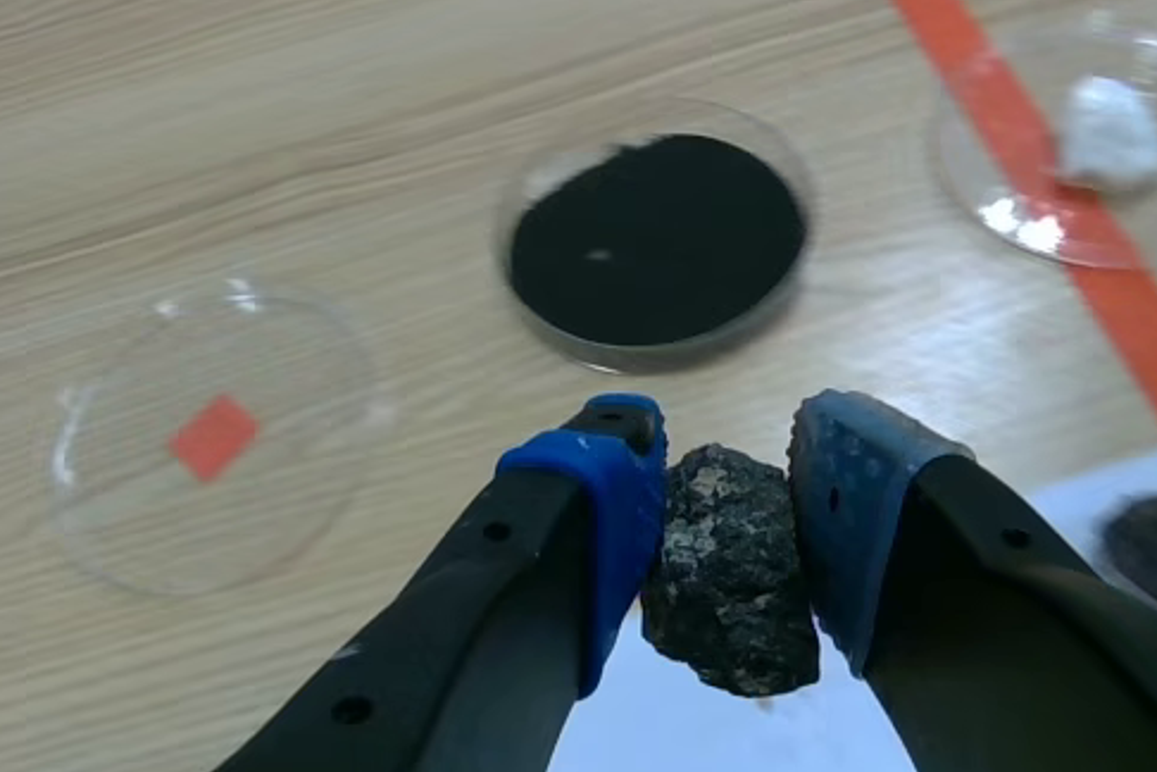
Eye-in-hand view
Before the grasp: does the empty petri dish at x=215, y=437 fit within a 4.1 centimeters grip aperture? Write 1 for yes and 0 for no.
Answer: 0
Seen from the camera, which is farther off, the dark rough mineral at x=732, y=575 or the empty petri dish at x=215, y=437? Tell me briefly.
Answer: The empty petri dish is more distant.
